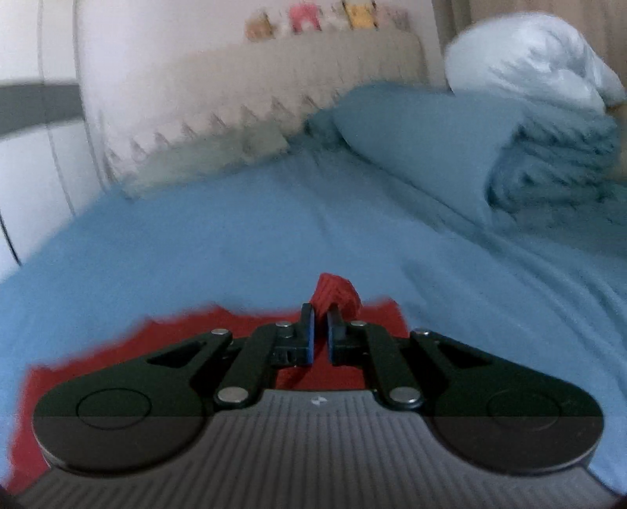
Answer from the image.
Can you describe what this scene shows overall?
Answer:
A dark two-fingered gripper is holding up part of a red cloth that lies on a bed with a blue sheet. Behind it are a rolled-up blue blanket or quilt, a white bundle, a pale pillow and a padded headboard. A few small plush-looking figures sit along the top of the headboard.
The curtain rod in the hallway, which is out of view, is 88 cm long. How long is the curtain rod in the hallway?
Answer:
The curtain rod in the hallway is 88 cm long.
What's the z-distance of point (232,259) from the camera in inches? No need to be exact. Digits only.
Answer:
17
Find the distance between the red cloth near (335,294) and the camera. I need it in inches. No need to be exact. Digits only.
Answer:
5
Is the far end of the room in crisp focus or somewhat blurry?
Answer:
Somewhat blurry
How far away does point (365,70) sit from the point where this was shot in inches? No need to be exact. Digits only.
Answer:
52
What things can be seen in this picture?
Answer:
A black and grey gripper, a red cloth, a bed with a blue sheet, a rolled blue blanket, a white bundle, a pillow, a headboard and some small plush-looking figures are in view.
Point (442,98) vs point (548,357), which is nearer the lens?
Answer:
point (548,357)
